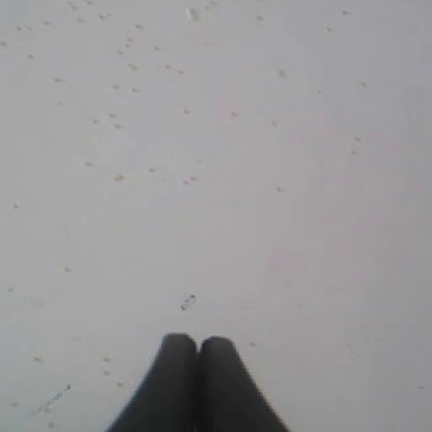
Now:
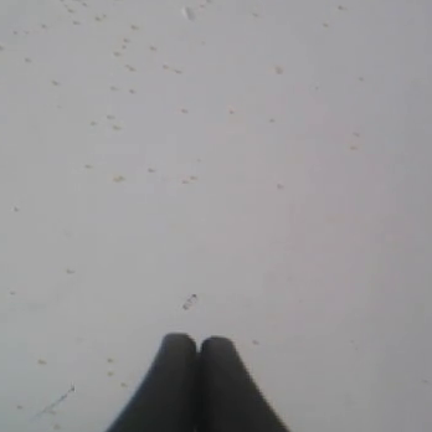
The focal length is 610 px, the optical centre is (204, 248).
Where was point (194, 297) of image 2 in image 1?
[192, 298]
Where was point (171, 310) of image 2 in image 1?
[169, 311]
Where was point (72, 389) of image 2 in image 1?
[68, 387]
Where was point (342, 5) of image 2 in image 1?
[345, 10]
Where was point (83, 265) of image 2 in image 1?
[82, 263]
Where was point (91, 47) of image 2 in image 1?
[94, 45]
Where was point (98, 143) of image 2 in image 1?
[99, 141]
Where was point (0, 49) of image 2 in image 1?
[3, 44]
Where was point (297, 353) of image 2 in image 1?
[294, 356]
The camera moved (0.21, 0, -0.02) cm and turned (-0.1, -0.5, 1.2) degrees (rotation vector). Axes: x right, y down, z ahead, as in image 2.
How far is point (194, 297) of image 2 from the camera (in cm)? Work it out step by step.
In image 1: (192, 298)
Lens distortion: small
Corrected for the turn = (192, 298) rotated by (0.1, 0.5, -1.2) degrees = (198, 297)
Parallax in x = 198 - 194 = 4 px, too small to triangulate
Estimated depth ≈ 25.7 cm
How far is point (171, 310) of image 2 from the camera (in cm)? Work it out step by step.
In image 1: (169, 311)
Lens distortion: small
Corrected for the turn = (169, 311) rotated by (0.1, 0.5, -1.2) degrees = (176, 311)
Parallax in x = 176 - 171 = 5 px, too small to triangulate
Estimated depth ≈ 25.5 cm
